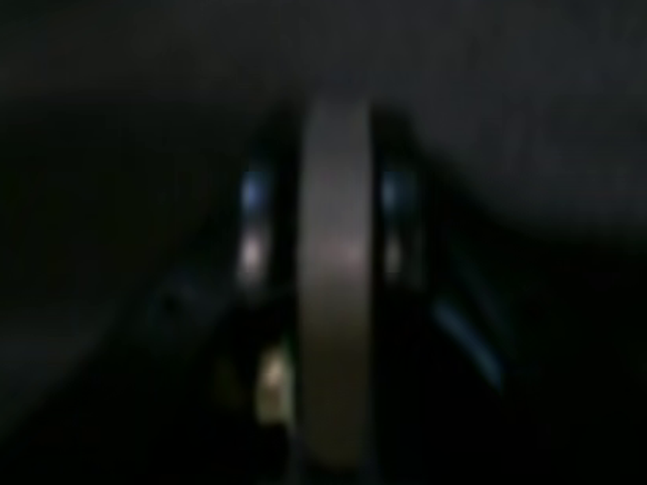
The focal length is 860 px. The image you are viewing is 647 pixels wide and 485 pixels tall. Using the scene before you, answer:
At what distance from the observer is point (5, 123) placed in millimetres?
163

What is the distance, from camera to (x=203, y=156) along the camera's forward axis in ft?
0.51

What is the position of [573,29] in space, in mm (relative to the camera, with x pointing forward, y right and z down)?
(140, 41, -35)

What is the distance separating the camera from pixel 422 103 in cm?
14.6

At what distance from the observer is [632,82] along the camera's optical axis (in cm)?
13.9

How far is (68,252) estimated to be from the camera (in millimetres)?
164

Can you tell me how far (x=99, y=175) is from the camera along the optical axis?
0.526 ft

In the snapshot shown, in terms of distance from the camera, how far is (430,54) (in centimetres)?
14.5

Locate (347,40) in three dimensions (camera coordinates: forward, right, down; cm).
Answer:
(14.7, 0.4, -3.5)

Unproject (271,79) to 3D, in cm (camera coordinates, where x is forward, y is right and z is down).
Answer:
(15.1, -0.9, -2.9)

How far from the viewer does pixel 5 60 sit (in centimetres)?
16.1

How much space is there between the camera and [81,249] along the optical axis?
0.16 metres

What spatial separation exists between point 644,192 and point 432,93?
0.128 ft
